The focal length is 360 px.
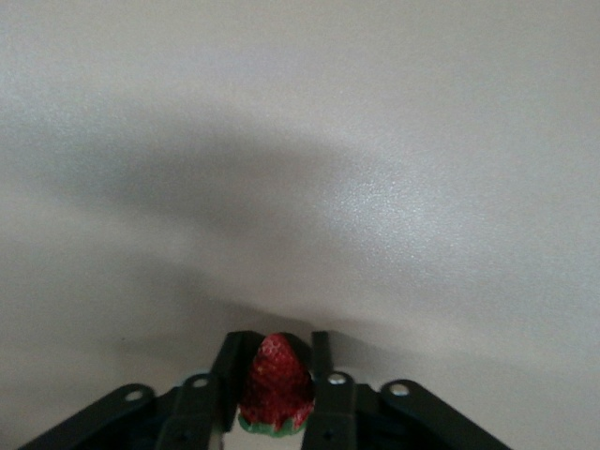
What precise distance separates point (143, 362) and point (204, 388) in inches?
2.10

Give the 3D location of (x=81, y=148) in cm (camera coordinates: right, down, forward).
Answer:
(-9.1, -3.2, 14.8)

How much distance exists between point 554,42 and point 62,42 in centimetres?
20.1

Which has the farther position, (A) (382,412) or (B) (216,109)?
(B) (216,109)

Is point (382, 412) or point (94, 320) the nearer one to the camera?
point (382, 412)

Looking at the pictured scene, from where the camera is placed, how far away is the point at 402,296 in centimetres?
15.7

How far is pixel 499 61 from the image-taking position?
0.490ft

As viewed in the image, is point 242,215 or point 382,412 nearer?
point 382,412

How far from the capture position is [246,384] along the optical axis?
0.449ft

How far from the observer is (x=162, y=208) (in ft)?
0.496

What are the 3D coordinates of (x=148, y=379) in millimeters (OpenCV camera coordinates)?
(-67, 67, 158)

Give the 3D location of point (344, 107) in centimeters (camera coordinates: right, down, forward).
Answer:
(1.7, -4.9, 14.9)

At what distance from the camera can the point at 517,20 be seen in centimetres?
14.8

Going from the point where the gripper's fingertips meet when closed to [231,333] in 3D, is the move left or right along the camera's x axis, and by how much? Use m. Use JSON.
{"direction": "left", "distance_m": 0.019}

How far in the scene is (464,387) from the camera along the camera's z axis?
0.162 metres

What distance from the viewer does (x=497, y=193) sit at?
0.506 feet

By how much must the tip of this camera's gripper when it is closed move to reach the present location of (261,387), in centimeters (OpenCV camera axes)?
(-0.4, 0.0, -3.0)

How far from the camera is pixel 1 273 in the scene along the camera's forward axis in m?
0.152

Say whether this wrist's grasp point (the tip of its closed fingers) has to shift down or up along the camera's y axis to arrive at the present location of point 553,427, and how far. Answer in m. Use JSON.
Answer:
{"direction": "down", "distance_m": 0.032}

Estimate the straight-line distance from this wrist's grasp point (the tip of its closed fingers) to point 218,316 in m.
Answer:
0.034

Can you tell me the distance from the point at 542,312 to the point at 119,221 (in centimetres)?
18.8

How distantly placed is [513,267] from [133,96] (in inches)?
6.93

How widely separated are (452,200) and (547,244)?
4.7 centimetres

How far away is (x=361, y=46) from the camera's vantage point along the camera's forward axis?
5.80 inches

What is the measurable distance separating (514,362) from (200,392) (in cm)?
13.6
